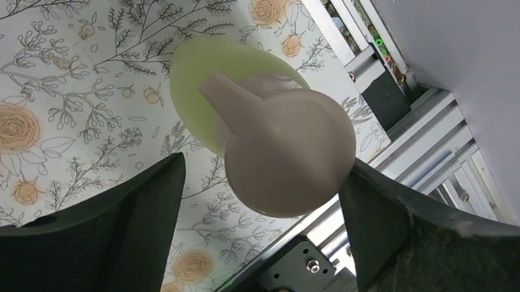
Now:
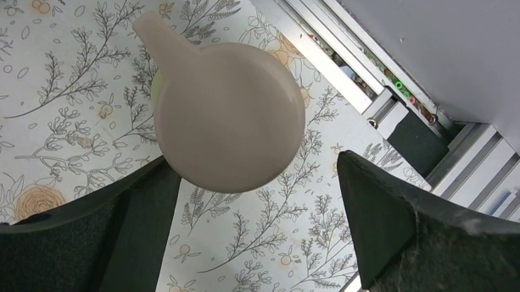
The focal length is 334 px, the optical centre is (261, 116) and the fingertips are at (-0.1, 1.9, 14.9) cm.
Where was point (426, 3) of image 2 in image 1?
out of view
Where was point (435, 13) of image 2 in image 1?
out of view
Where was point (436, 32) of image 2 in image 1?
[431, 0]
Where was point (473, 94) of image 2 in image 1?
[445, 63]
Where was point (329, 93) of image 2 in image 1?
[319, 44]
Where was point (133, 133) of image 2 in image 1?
[117, 59]
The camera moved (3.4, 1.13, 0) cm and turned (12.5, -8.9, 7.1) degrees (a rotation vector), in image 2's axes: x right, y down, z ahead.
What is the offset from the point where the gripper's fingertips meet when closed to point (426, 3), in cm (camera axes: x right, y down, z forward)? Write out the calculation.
In image 1: out of view, so can't triangulate
Depth by eye ≈ 25.7 cm
Right of the camera = (x − centre x) × depth ÷ focal length = (426 − 261) × 25.7 ÷ 334 = 12.7 cm
Down from the camera = (y − centre y) × depth ÷ focal length = (3 − 116) × 25.7 ÷ 334 = -8.7 cm
From the fingertips = (right, down, depth) − fingertips = (12.7, -8.7, 25.7) − (-0.1, 1.9, 14.9) = (12.8, -10.6, 10.8) cm
If I closed now, would that point be between the fingertips? no
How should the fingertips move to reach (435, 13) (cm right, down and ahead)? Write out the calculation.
In image 1: out of view, so can't triangulate
Depth by eye ≈ 25.8 cm
Right of the camera ≈ 13.6 cm
Down from the camera ≈ -8.1 cm
From the fingertips = (right, down, depth) − fingertips = (13.6, -8.1, 25.8) − (-0.1, 1.9, 14.9) = (13.7, -10.0, 10.9) cm
If I closed now, would that point be between the fingertips? no
